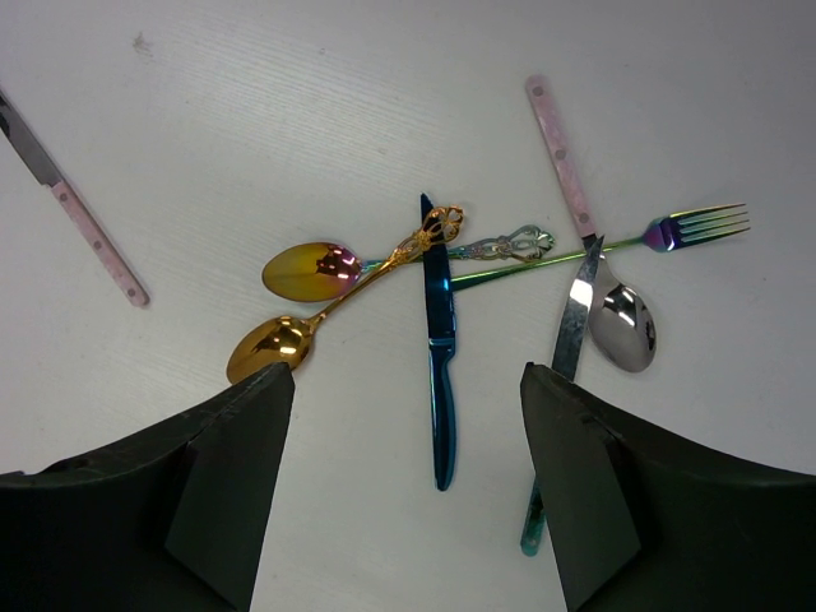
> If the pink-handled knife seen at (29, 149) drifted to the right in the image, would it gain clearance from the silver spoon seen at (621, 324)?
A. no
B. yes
A
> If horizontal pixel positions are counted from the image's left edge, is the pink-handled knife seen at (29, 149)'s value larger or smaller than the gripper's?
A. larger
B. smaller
B
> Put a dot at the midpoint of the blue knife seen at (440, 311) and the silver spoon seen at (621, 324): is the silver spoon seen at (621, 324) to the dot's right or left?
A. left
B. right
B
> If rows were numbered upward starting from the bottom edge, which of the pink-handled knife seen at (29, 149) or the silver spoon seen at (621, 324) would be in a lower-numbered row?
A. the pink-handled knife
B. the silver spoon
B
